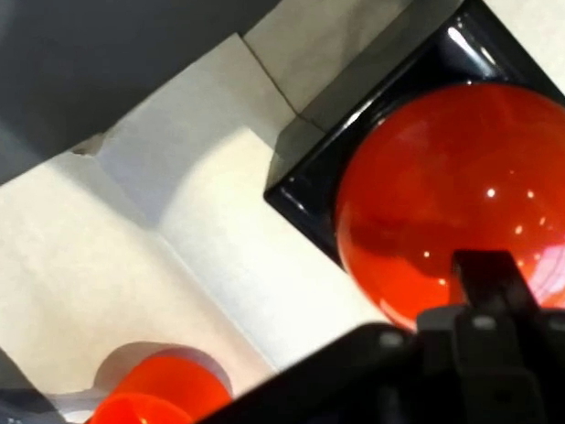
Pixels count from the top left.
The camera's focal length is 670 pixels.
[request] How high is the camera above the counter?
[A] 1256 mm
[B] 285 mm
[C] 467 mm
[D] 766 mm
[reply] [B]
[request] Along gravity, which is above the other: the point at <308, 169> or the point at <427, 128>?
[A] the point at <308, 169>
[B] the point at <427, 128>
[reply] [B]
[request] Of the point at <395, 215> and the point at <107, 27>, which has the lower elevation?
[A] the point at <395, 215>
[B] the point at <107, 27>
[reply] [B]
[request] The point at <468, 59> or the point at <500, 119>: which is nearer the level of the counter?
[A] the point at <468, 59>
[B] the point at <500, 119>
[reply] [A]
